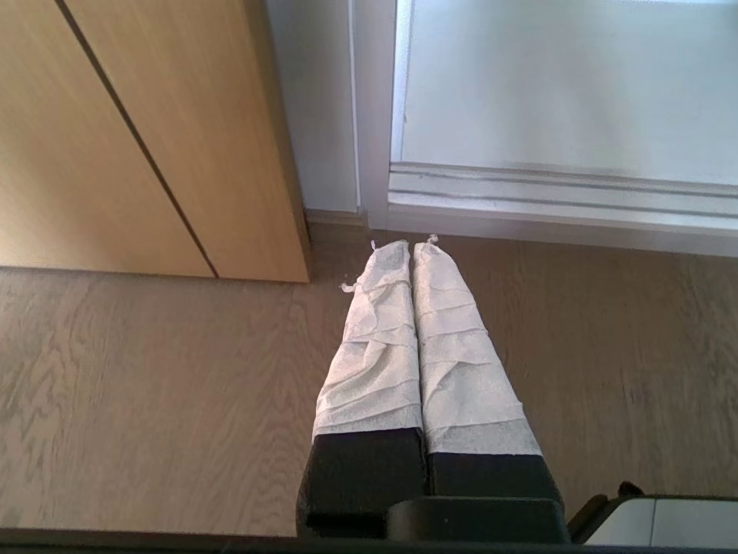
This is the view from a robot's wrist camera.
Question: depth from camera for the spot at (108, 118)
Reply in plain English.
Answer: The distance from the camera to the spot at (108, 118) is 0.522 metres.

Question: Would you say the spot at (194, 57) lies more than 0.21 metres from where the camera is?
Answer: yes

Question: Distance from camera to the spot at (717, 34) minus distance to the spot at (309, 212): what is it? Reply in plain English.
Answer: With the spot at (309, 212) set to zero depth, the spot at (717, 34) sits at 0.203 metres.

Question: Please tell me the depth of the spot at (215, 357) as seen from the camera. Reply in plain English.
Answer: Relative to the camera, the spot at (215, 357) sits at a depth of 0.795 metres.

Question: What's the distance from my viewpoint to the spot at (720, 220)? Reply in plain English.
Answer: From the viewpoint of this photo, the spot at (720, 220) is 0.831 metres away.

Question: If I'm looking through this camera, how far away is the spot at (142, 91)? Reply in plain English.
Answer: The distance from the camera to the spot at (142, 91) is 0.486 metres.

